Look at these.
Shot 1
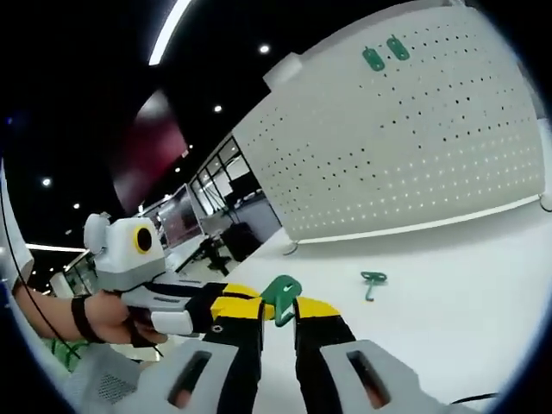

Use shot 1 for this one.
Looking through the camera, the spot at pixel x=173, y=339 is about 31.1 cm away.
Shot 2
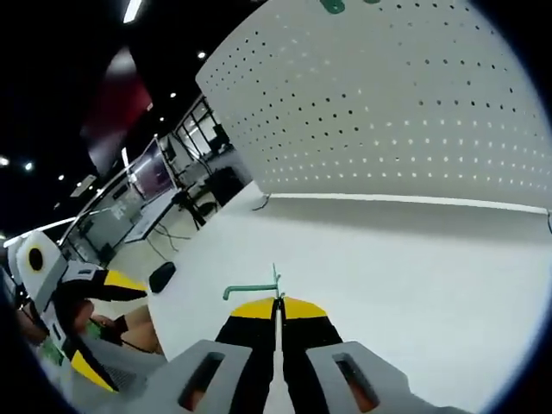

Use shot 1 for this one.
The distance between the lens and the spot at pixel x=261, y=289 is 38.9 cm.
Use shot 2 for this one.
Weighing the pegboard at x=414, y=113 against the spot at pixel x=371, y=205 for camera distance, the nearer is the pegboard at x=414, y=113.
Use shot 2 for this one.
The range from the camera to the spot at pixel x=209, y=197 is 386.0 cm.
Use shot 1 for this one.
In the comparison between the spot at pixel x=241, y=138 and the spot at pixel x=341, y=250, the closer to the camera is the spot at pixel x=341, y=250.
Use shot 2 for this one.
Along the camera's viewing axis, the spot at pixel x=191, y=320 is 24.5 cm out.
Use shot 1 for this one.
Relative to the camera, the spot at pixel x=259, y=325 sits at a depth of 7.2 cm.
